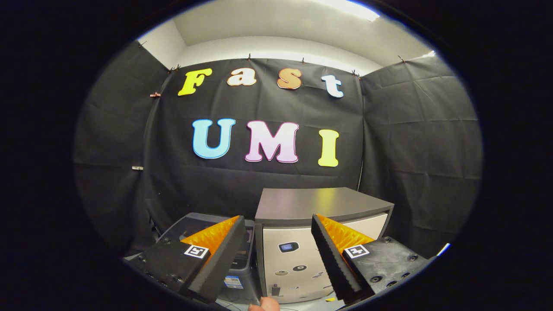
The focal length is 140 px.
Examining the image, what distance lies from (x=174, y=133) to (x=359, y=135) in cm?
130.6

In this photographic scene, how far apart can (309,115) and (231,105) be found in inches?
20.05

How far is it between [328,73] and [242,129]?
843 mm

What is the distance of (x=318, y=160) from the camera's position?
2.879ft

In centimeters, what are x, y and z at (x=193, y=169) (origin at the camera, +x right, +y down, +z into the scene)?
(-54.5, 5.7, 76.7)

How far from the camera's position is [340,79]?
2.879 feet

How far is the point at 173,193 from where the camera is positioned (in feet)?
2.46

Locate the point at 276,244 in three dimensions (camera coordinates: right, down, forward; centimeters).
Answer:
(-1.0, 22.7, 28.1)

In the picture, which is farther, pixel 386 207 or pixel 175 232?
pixel 175 232

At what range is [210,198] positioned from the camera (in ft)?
2.58

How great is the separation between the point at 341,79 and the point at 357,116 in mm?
378

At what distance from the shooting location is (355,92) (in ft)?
2.92

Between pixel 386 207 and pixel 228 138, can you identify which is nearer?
pixel 386 207

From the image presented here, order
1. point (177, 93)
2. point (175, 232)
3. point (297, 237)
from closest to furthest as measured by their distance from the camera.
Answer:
point (297, 237) < point (175, 232) < point (177, 93)

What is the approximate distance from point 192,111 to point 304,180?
2.984ft

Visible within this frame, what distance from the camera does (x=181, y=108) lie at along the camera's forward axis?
745 millimetres

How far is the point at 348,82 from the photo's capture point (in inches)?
34.78

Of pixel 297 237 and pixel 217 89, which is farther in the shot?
pixel 217 89

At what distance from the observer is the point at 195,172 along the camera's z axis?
2.525 feet

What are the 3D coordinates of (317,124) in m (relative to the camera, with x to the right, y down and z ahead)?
(0.240, -0.276, 0.871)

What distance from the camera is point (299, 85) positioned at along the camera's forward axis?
85.0cm

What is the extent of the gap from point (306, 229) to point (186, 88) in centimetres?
120.9

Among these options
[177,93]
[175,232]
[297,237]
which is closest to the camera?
[297,237]
